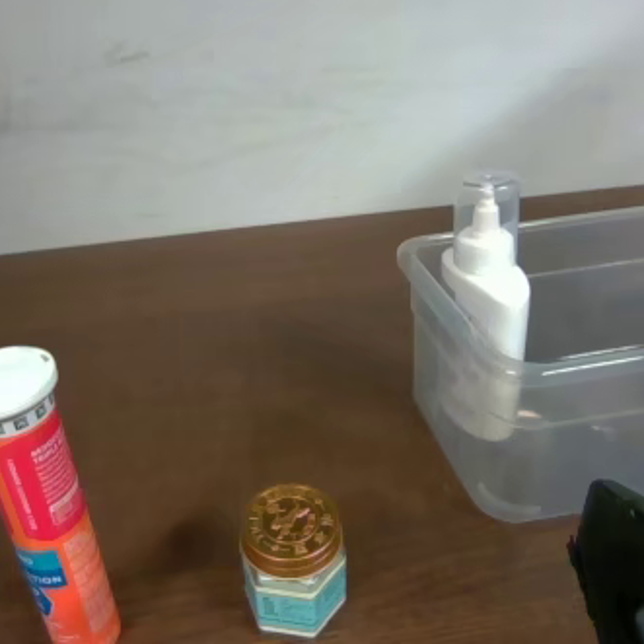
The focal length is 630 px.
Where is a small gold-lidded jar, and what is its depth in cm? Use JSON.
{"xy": [290, 528], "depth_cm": 24.3}
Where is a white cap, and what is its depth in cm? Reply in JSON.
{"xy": [0, 382], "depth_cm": 19.7}
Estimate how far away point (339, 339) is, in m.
0.449
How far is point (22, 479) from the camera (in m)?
0.203
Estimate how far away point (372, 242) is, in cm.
58.5
